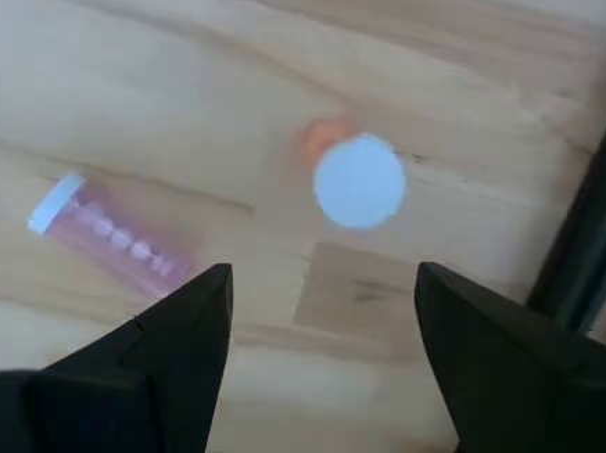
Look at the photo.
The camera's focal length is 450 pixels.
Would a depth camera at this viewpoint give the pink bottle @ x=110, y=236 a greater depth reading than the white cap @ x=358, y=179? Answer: yes
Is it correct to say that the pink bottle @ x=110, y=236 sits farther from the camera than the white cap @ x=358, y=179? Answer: yes
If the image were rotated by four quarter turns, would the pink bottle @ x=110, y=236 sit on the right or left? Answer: left
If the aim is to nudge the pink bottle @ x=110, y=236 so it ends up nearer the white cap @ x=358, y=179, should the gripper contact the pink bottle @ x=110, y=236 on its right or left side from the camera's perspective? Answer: left
